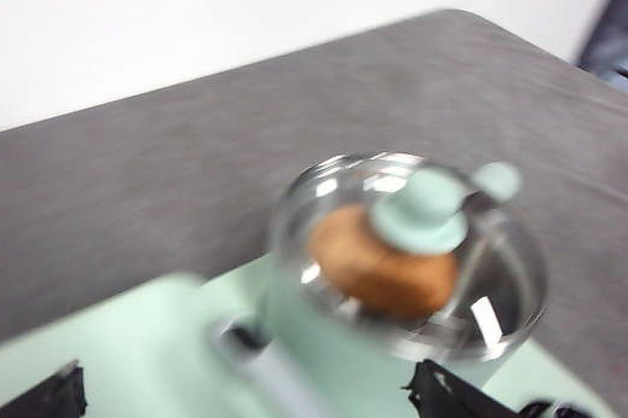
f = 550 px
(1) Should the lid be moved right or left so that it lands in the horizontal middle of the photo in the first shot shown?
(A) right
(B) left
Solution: B
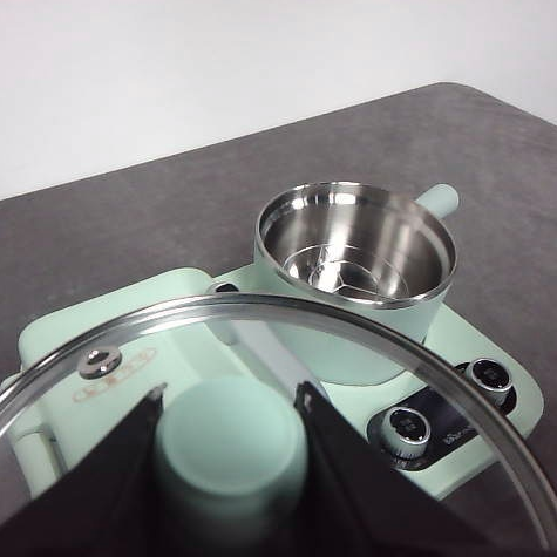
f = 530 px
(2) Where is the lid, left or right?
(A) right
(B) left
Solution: B
